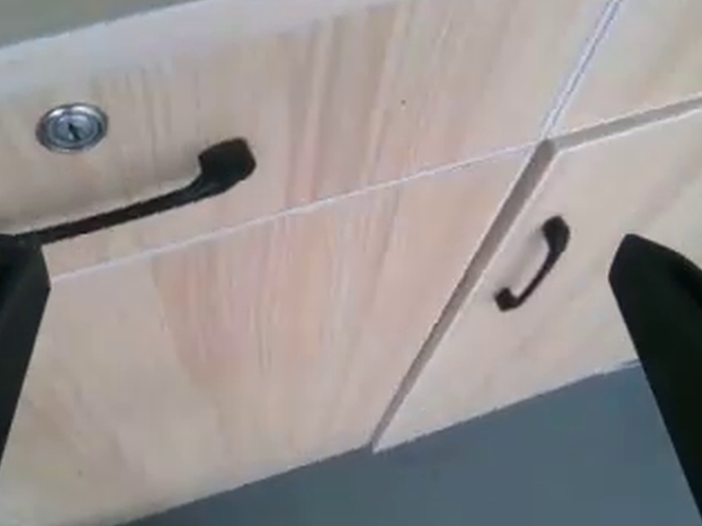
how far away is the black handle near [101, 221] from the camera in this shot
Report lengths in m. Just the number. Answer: 0.286
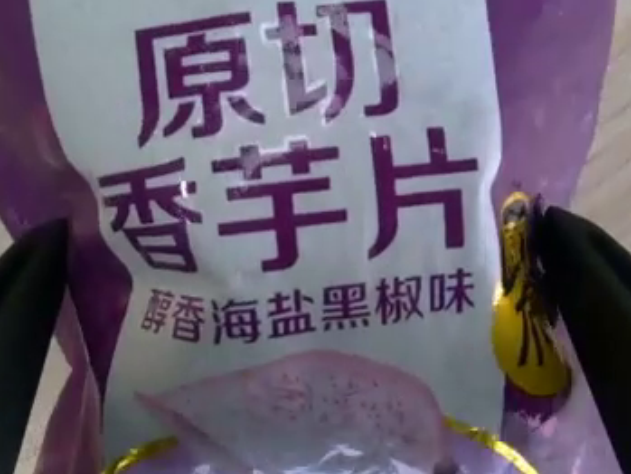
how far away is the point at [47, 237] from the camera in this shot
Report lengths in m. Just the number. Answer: 0.102
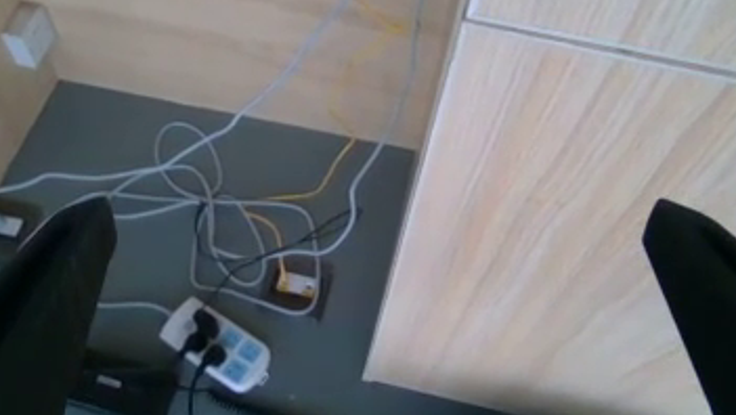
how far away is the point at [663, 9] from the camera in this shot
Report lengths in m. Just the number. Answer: 0.379
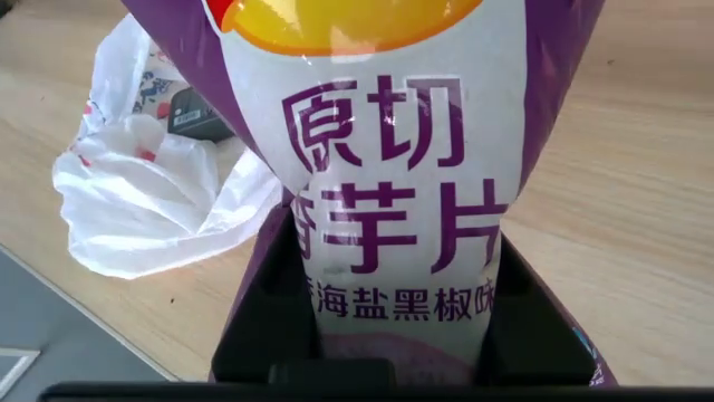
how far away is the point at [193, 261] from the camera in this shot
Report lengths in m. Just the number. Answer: 0.309
